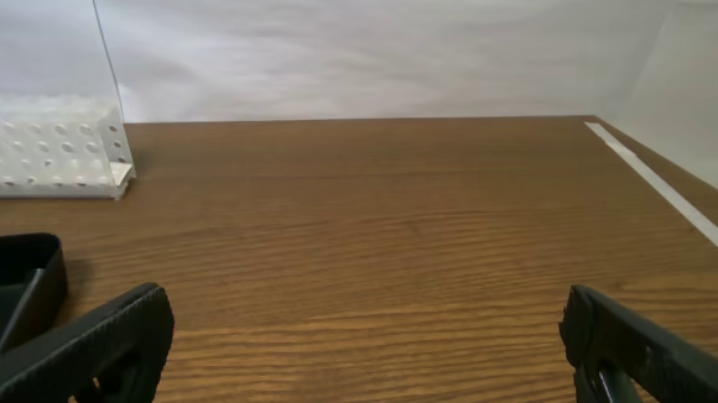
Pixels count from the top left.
Moving forward 10 centimeters along where it's aimed, does the hand stay short of the white rack @ (50, 144)?
yep
How far should the hand move laterally to line up with the white rack @ (50, 144)?
left 32.8 centimeters
